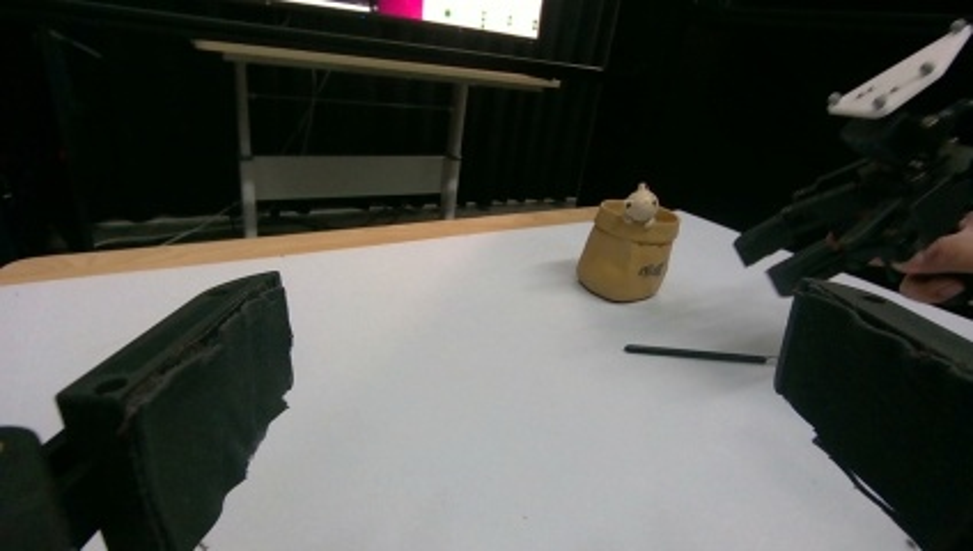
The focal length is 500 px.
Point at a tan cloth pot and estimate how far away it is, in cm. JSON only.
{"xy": [623, 265], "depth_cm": 43.7}
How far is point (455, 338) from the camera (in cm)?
36.2
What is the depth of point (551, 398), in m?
0.315
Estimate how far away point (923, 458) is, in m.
0.065
